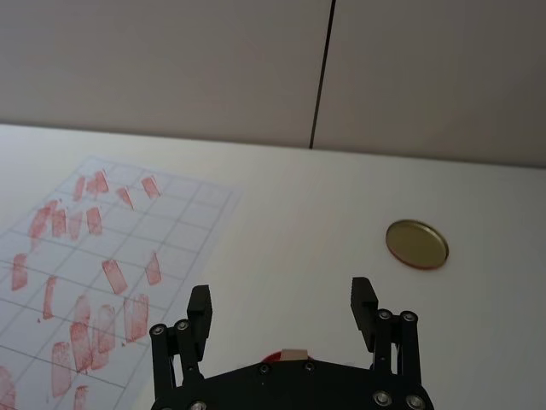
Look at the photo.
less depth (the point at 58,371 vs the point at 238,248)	point at 58,371
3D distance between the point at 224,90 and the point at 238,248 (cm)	22
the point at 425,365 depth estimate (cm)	29
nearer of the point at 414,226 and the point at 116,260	point at 116,260
